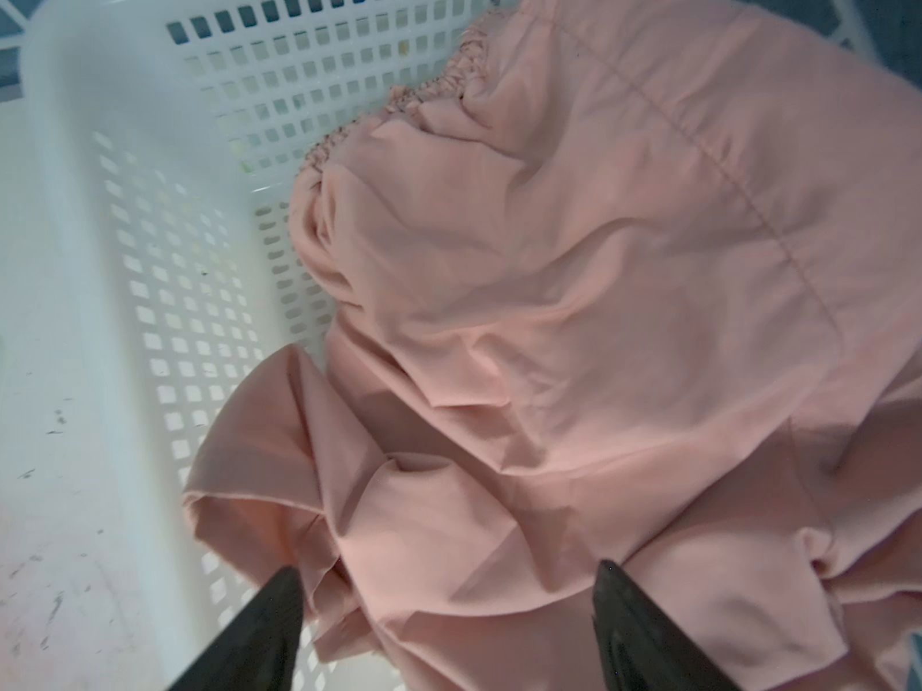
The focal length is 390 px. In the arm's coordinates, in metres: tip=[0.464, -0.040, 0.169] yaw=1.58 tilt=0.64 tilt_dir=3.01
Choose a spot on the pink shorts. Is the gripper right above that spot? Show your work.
Pink shorts: pixel (597, 300)
Going straight down, the gripper lands at: (417, 510)
Error right in the picture ≈ 0.075 m
Error up in the picture ≈ 0.083 m
Picture right, in the arm's axes = (cos(yaw), sin(yaw)) = (cos(1.58), sin(1.58)) = (-0.009, 1.000)
Picture up, in the arm's axes = (-sin(yaw), cos(yaw)) = (-1.000, -0.009)
Move = error right × picture right + error up × picture up = 0.075 × (-0.009, 1.000) + 0.083 × (-1.000, -0.009) = (-0.084, 0.074) m
Goal = tip + move = (0.464, -0.040) + (-0.084, 0.074) = (0.380, 0.034) m
Length of the move = √((-0.084)² + 0.074²) = 0.112 m
Lined up (within 0.02 m)? 0.112 ≥ 0.02, so no
